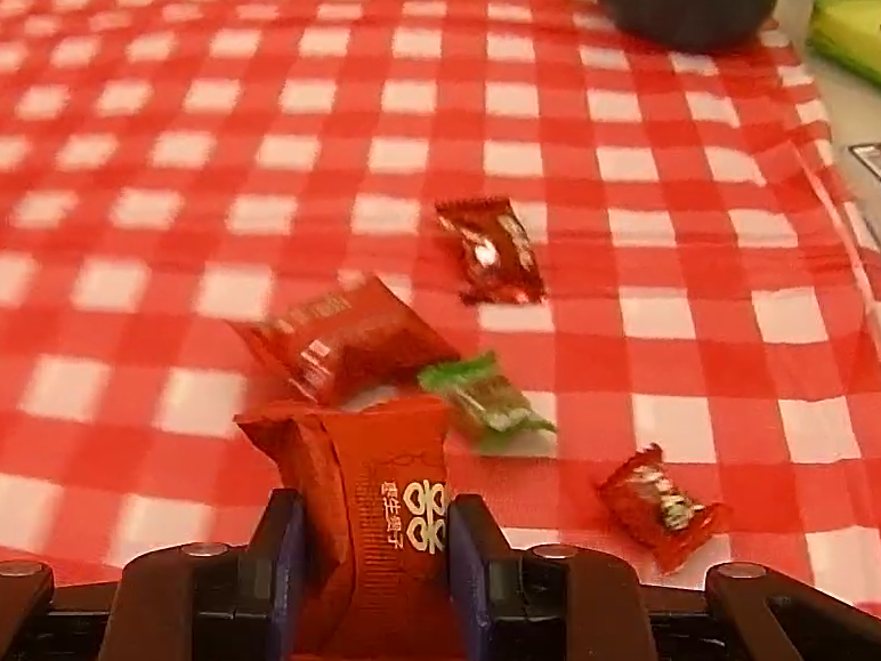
In a top-bottom mirrored copy of this photo, which side shows the small red candy at (659, 505), left or right?
right
Scanning the image column by column from left to right, which do you reach first, the green candy at (487, 405) or the large red packet at (345, 337)?
the large red packet
If the small red candy at (659, 505) and the large red packet at (345, 337) swapped places, on which side of the large red packet at (345, 337) would the small red candy at (659, 505) then be in the image, right or left?
left
Sweeping upward from the bottom border of the picture, would the green candy at (487, 405) be reached before the small red candy at (659, 505)?
no
Does the small red candy at (659, 505) miss out on being the more distant of it and the red snack packet at (379, 525) from the lens?
no
